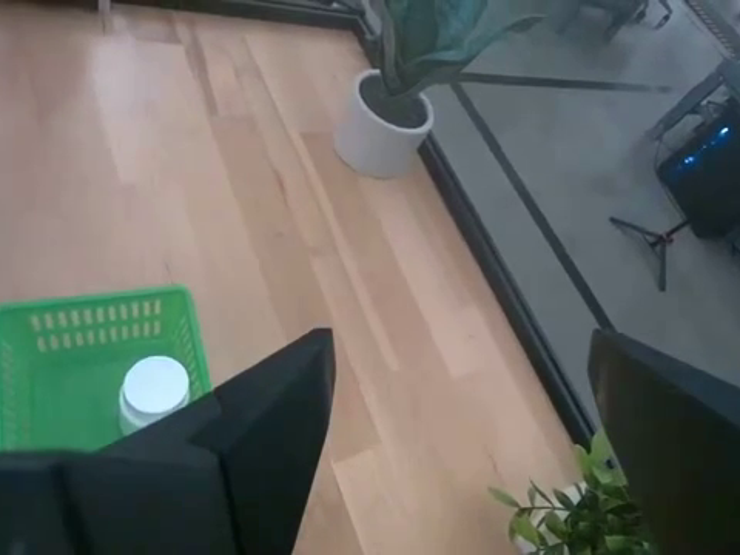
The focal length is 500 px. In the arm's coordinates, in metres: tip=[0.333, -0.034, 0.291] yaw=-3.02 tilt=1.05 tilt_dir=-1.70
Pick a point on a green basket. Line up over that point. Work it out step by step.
Green basket: at (70, 344)
Going straight down, the gripper lands at: (239, 552)
Gap right in the picture ≈ -0.143 m
Gap up in the picture ≈ 0.117 m
Picture right, in the arm's axes = (cos(yaw), sin(yaw)) = (cos(-3.02), sin(-3.02)) = (-0.993, -0.121)
Picture up, in the arm's axes = (-sin(yaw), cos(yaw)) = (0.121, -0.993)
Move = gap right * picture right + gap up * picture up = -0.143 * (-0.993, -0.121) + 0.117 * (0.121, -0.993) = (0.156, -0.099) m
New position = tip + move = (0.333, -0.034) + (0.156, -0.099) = (0.489, -0.133) m
Distance to move = sqrt(0.156^2 + (-0.099)^2) = 0.185 m
Lined up to begin with (within 0.02 m)? 0.185 >= 0.02, so no
